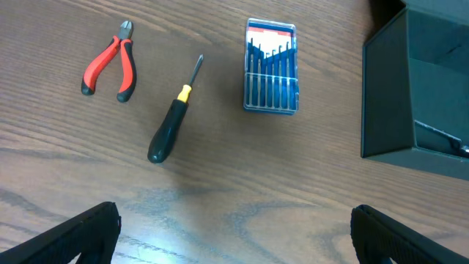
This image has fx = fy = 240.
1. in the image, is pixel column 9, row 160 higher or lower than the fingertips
higher
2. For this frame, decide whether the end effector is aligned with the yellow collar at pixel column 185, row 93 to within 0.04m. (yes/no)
no
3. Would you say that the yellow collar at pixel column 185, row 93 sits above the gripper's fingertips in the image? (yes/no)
yes
